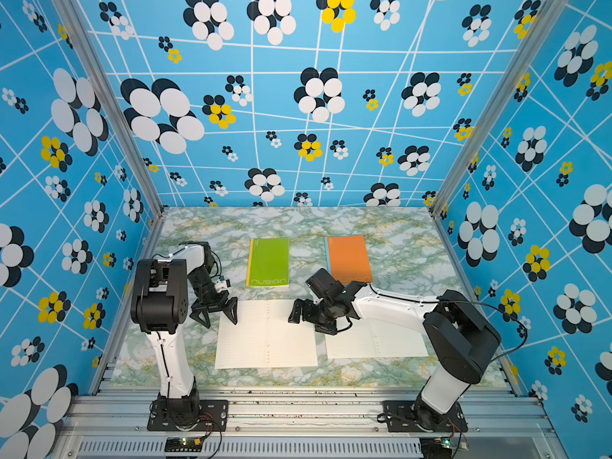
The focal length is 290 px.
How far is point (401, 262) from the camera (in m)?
1.06
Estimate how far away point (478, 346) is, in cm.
46.8
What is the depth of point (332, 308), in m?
0.69
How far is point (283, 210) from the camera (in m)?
1.23
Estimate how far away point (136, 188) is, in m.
1.11
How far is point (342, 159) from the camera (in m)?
1.09
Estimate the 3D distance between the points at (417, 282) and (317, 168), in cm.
55.1
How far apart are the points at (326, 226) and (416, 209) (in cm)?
40.1
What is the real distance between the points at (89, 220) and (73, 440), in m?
0.57
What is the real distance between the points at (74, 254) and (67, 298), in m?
0.12
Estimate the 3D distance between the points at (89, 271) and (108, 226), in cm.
16.5
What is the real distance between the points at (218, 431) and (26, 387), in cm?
44.2
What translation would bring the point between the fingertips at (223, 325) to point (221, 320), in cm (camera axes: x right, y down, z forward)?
-0.9, -0.9, 2.2
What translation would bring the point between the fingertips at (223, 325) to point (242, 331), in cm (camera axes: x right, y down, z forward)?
5.9, 1.8, -0.5
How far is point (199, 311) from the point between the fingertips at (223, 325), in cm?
8.4
